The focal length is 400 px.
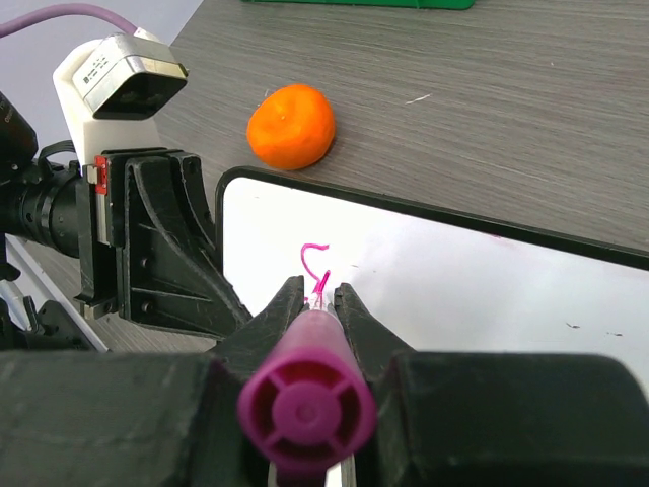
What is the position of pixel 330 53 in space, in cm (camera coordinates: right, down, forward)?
(0.5, -21.3, 44.4)

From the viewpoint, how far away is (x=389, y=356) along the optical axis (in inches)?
3.13

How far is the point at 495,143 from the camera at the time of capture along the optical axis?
0.326 metres

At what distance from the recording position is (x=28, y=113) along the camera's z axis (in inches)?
21.03

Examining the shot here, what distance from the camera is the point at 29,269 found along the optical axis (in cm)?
52.5

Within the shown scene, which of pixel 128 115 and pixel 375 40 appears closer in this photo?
pixel 128 115

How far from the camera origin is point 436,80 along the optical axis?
0.372 metres

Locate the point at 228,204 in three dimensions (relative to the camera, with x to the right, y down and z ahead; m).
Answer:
(-0.054, -0.021, 0.219)

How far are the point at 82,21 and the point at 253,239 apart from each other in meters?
0.528

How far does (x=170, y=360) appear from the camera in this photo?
3.4 centimetres

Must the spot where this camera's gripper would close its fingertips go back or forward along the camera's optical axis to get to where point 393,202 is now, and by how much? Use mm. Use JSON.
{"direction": "forward", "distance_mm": 22}

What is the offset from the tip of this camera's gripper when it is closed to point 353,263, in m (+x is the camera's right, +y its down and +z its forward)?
(0.016, -0.008, 0.040)

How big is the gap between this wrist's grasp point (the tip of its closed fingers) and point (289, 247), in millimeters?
61

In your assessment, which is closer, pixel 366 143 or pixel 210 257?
pixel 210 257

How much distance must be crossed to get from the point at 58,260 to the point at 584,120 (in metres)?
0.596

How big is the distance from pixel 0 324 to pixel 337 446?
0.401 m

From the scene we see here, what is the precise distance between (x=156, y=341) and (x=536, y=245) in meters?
0.365

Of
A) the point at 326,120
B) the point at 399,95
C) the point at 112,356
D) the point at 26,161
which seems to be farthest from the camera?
the point at 399,95

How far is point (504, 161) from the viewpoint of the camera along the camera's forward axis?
0.318 metres

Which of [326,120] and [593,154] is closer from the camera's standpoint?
[593,154]

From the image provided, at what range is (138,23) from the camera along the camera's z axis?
1.913ft

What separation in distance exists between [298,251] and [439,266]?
0.237 feet

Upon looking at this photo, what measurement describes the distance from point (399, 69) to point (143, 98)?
10.44 inches

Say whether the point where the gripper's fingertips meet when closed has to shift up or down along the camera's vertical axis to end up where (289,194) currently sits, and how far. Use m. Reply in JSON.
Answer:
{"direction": "up", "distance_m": 0.042}

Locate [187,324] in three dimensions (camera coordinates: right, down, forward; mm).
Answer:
(-84, 49, 239)

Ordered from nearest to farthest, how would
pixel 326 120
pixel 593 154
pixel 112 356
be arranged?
pixel 112 356 → pixel 593 154 → pixel 326 120

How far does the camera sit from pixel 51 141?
0.564 metres
